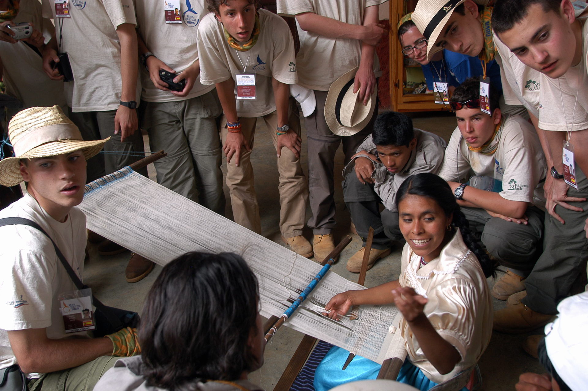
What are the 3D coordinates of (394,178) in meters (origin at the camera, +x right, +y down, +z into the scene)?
(0.57, -0.10, 2.41)

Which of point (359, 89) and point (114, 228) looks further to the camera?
point (359, 89)

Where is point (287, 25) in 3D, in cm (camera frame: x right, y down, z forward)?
(-4, -99, 248)

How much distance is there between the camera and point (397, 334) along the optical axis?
149 cm

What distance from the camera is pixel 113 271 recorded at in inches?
110

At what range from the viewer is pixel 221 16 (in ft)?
7.21

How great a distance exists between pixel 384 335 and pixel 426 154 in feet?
3.75

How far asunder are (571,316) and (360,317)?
844mm

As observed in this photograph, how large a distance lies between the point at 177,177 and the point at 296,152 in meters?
0.79

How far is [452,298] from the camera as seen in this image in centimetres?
126

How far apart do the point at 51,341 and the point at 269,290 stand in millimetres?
730

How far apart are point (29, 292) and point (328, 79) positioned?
1958 mm

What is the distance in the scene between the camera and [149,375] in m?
0.90

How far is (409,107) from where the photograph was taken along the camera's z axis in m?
5.25

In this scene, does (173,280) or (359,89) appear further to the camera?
(359,89)

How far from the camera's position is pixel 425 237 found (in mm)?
1418

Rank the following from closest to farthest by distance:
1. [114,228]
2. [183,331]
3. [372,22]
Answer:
[183,331] < [114,228] < [372,22]

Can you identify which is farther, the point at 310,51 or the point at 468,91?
the point at 310,51

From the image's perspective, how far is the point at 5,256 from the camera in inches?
47.3

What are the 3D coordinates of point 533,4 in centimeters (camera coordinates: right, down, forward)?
(78, -62, 139)

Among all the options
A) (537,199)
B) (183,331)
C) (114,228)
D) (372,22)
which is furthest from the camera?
(372,22)

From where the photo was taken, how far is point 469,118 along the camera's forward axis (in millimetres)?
2008

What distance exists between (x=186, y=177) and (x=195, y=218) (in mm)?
953
